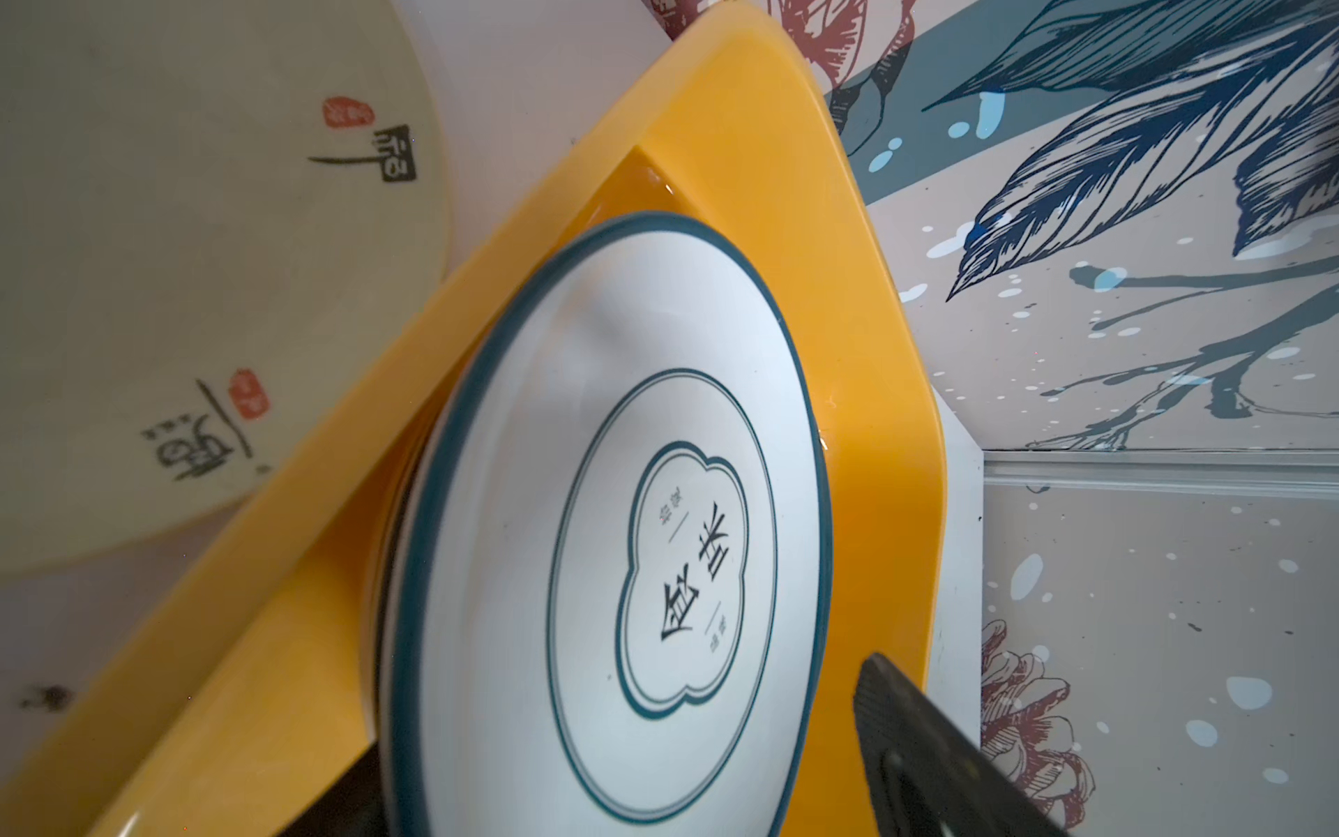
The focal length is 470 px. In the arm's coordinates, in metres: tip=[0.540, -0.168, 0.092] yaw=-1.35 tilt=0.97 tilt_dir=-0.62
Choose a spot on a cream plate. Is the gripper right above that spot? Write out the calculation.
Cream plate: at (607, 614)
Where the gripper would land: (578, 647)
Offset right in the picture ≈ 0.009 m
Offset up in the picture ≈ 0.005 m
Picture right, in the arm's axes = (cos(yaw), sin(yaw)) = (cos(-1.35), sin(-1.35)) = (0.219, -0.976)
Picture up, in the arm's axes = (-sin(yaw), cos(yaw)) = (0.976, 0.219)
Move = offset right × picture right + offset up × picture up = 0.009 × (0.219, -0.976) + 0.005 × (0.976, 0.219) = (0.007, -0.008) m
Target = tip + move = (0.540, -0.168) + (0.007, -0.008) = (0.547, -0.176) m
Distance to move = √(0.007² + (-0.008)²) = 0.011 m
Lined up (within 0.02 m)? 0.011 < 0.02, so yes
